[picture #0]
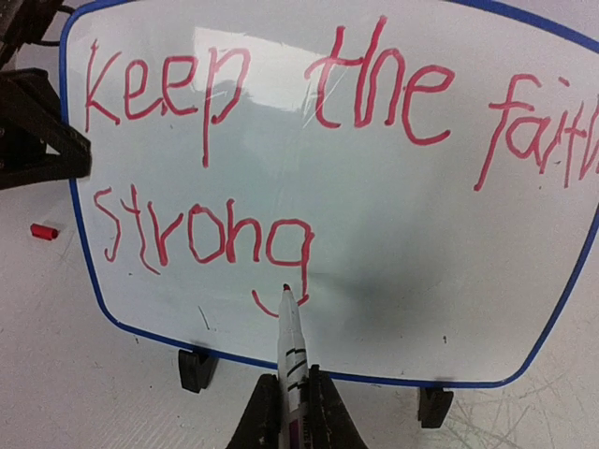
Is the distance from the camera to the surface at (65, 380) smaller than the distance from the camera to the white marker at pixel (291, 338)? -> no
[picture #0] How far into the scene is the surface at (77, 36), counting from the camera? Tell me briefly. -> About 11.8 cm.
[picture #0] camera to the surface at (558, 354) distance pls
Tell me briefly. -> It's 19.7 cm away.
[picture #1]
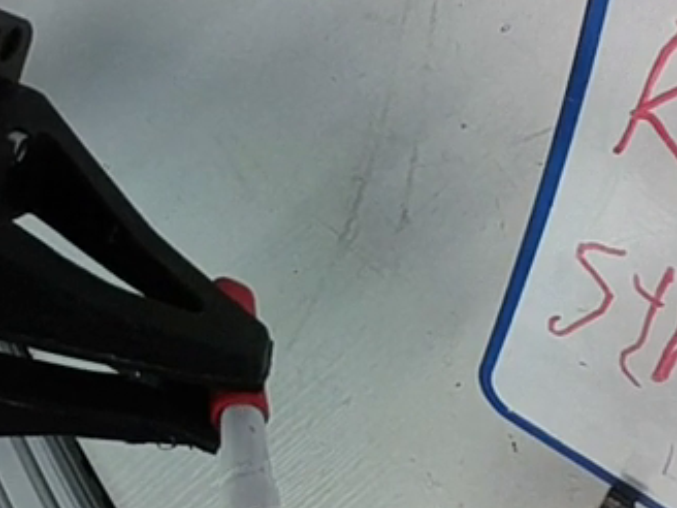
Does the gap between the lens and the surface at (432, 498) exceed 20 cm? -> yes
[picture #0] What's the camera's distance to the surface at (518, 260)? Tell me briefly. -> Somewhere near 13.0 cm.
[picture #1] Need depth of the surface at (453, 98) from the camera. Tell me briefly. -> It's 37.5 cm away.
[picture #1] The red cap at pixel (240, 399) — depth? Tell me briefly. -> It's 12.8 cm away.
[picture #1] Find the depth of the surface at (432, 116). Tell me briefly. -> About 37.6 cm from the camera.
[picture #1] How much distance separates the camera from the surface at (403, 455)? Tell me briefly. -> Close to 32.8 cm.
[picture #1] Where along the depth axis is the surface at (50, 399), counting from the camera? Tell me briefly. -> It's 11.7 cm away.
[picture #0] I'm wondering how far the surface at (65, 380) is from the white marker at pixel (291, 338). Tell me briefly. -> It comes to 22.1 cm.
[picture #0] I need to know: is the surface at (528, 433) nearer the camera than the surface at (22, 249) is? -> yes
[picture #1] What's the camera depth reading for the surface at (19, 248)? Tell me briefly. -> Around 10.5 cm.
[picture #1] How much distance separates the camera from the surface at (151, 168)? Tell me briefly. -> Roughly 41.5 cm.
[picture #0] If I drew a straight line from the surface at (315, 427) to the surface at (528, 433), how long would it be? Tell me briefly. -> Straight line: 22.5 cm.
